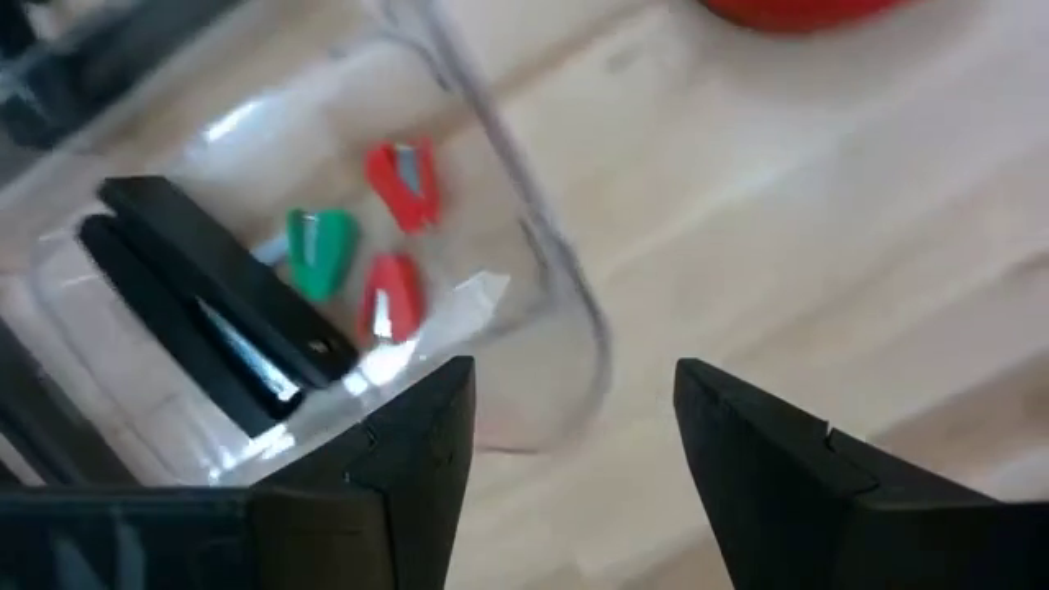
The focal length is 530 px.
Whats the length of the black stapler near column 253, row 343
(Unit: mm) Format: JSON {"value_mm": 115}
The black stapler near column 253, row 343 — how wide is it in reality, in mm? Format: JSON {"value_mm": 51}
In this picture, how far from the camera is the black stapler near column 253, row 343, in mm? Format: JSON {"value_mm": 228}
